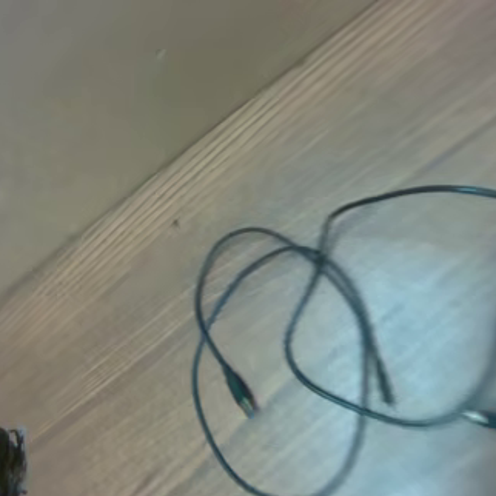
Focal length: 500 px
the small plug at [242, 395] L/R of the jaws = Left.
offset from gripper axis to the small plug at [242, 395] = Left 0.029 metres / down 0.202 metres.
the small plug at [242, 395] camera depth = 0.431 metres.
